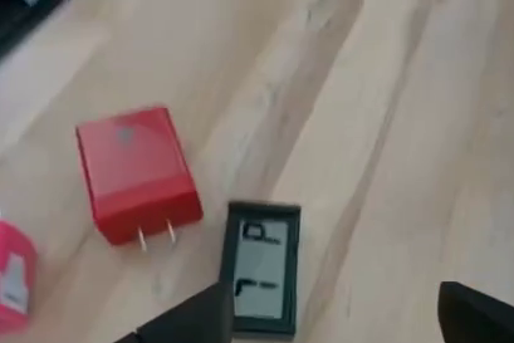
<question>To get the red plug block at 137,172 to the horizontal middle of the wrist-camera image, which way does it need to be moved sideways?</question>
<answer>right</answer>
<question>Considering only width, is the red plug block at 137,172 too wide to pass between fingers opened to 0.03m? Yes or no?</question>
<answer>yes</answer>
